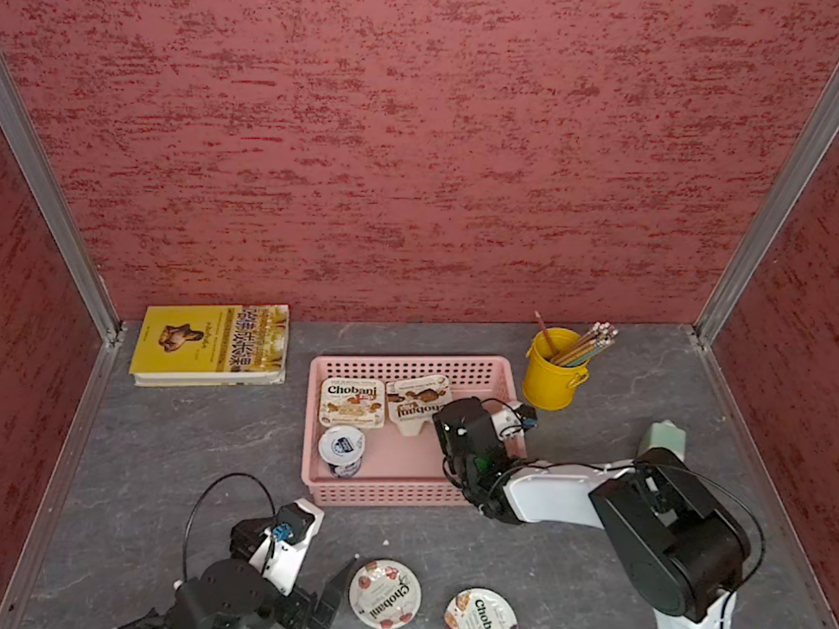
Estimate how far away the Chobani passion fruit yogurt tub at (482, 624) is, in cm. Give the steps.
Actual size ≈ 10.0 cm
Edge pixels: (443, 624), (520, 624)
Apparent size = 520 - 443 = 77 px
Focal length ≈ 630 px
Depth = focal length × actual size / apparent size = 630 × 10.0 / 77 = 81.8 cm
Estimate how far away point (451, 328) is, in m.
1.235
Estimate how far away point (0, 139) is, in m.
0.924
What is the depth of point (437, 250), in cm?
112.9
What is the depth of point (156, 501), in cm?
99.0
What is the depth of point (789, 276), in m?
1.035
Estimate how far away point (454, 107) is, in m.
0.923
